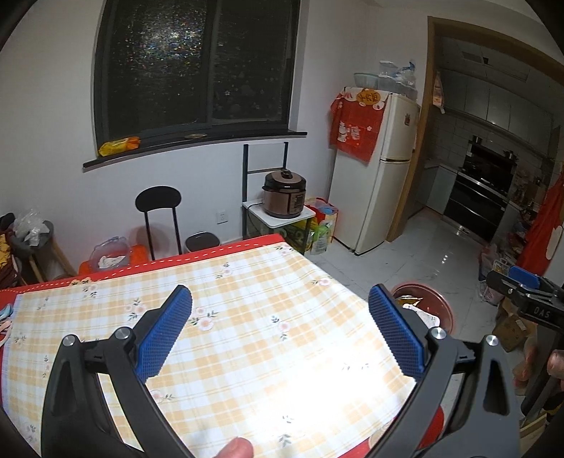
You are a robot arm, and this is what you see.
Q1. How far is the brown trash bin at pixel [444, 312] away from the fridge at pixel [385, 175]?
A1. 117.7 cm.

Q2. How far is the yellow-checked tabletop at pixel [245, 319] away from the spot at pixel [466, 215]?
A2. 335.2 cm.

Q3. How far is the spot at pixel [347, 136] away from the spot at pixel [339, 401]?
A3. 171.4 cm.

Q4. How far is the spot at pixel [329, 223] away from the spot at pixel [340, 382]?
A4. 150.3 cm.

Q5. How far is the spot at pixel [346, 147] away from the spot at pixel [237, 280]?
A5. 147.2 cm.

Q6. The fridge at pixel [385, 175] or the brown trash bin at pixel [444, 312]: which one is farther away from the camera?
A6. The fridge.

